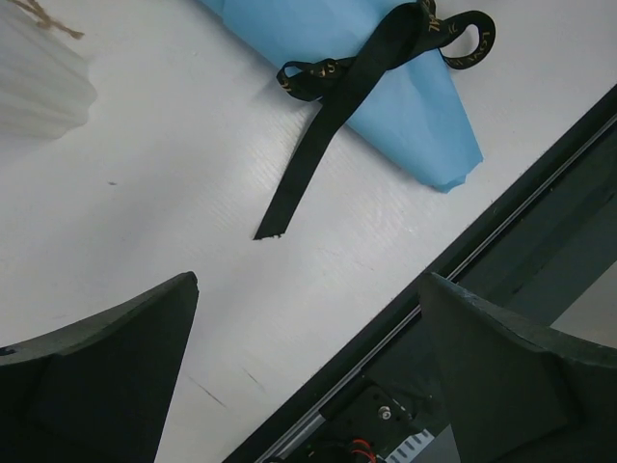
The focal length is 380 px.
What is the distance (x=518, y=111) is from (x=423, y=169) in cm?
14.5

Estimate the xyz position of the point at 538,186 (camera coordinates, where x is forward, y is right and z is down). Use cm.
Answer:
(41.7, 25.4, -5.7)

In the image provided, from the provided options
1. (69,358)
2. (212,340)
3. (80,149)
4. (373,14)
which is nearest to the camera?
(69,358)

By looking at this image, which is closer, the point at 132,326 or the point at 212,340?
the point at 132,326

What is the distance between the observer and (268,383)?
38.7 centimetres

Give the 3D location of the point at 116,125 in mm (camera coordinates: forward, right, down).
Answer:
(322, -166, -96)

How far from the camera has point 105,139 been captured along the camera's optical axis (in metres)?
0.32

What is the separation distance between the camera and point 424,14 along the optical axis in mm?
288

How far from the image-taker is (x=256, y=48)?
1.006 feet

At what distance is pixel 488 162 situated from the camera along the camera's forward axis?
15.70 inches

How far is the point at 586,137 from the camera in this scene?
16.51 inches

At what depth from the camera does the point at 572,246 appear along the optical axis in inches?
17.06

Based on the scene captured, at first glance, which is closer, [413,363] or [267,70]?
[267,70]

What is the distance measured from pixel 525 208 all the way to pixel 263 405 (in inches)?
13.98

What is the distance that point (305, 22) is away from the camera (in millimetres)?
283

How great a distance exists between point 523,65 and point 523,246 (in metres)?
0.19

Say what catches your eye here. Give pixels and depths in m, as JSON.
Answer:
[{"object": "ribbed whitish vase", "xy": [39, 87], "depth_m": 0.232}]

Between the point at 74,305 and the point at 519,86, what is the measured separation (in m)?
0.49
